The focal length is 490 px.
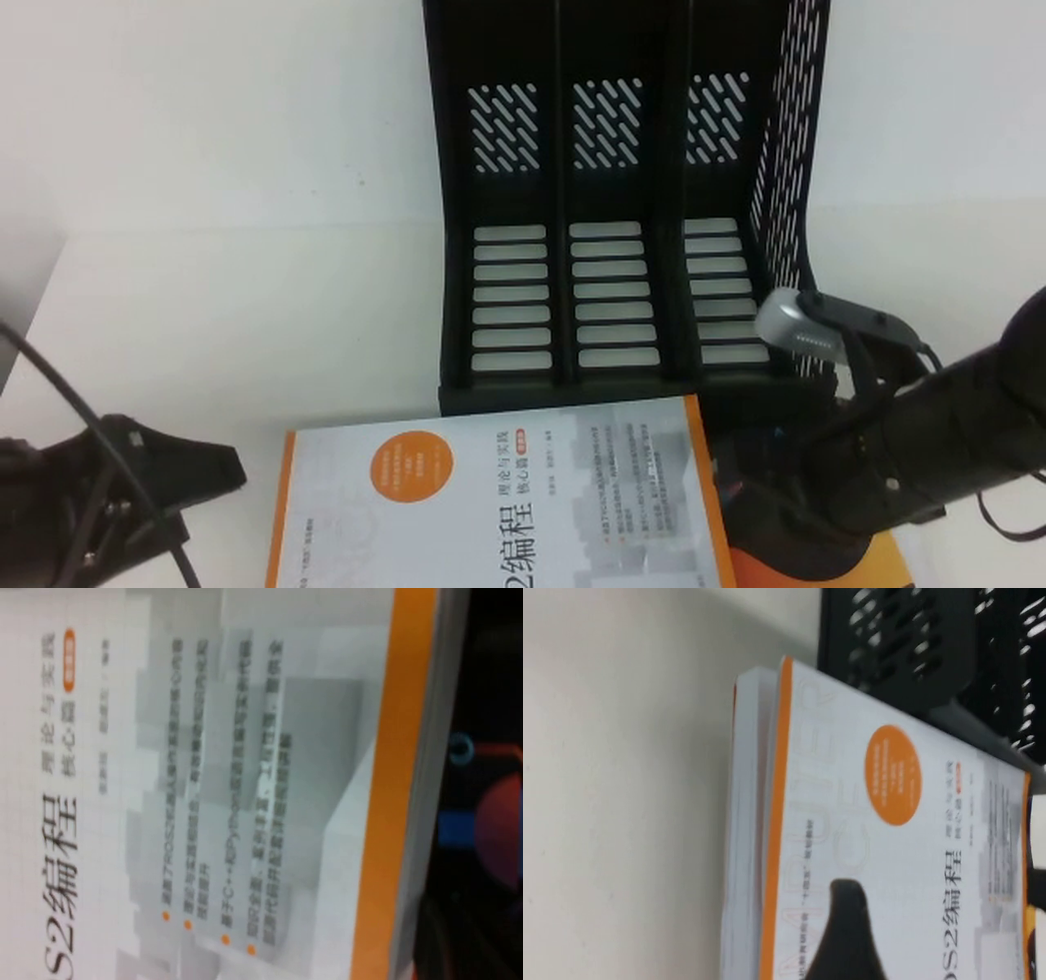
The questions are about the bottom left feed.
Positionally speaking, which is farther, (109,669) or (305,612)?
(109,669)

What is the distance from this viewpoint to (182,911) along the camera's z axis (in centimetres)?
14.0

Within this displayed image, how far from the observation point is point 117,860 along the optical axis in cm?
14.9

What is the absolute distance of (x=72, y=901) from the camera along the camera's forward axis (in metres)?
0.16

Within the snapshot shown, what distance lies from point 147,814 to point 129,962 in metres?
0.05

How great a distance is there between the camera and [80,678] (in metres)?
0.15

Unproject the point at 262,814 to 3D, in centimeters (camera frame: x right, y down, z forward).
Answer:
(0.1, 0.4, 12.1)

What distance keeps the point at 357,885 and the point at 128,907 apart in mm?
73

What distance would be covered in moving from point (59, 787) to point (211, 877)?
62 mm

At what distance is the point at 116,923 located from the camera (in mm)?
153

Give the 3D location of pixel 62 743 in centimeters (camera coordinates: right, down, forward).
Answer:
(-6.1, -1.6, 15.6)

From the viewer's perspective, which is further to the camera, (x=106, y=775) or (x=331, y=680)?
(x=106, y=775)

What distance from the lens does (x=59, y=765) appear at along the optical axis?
158mm

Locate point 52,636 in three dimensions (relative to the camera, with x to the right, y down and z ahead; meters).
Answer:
(-0.062, -0.048, 0.152)

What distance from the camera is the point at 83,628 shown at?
14.5 cm

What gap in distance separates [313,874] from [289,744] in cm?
3.1

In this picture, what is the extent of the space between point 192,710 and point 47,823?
0.07 metres

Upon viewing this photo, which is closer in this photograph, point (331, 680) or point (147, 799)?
point (331, 680)

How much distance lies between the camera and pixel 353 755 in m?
0.11

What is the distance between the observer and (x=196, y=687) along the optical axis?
0.12 meters

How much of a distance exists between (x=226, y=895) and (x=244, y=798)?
0.090 ft
